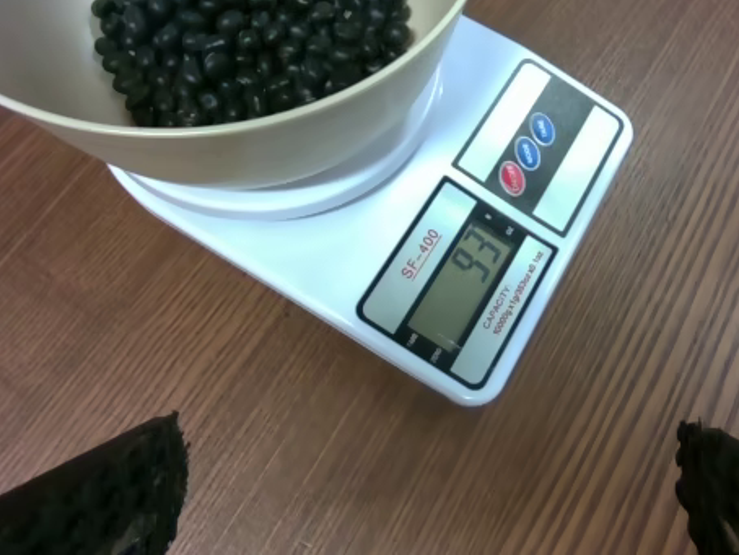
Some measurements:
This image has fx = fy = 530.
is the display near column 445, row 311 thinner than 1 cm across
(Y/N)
N
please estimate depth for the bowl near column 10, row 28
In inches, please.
roughly 6.7 in
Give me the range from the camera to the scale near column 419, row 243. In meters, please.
roughly 0.208 m
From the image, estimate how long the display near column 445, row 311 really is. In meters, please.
roughly 0.050 m
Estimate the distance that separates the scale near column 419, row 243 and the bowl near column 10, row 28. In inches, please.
roughly 6.1 in
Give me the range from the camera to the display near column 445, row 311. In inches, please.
roughly 8.0 in
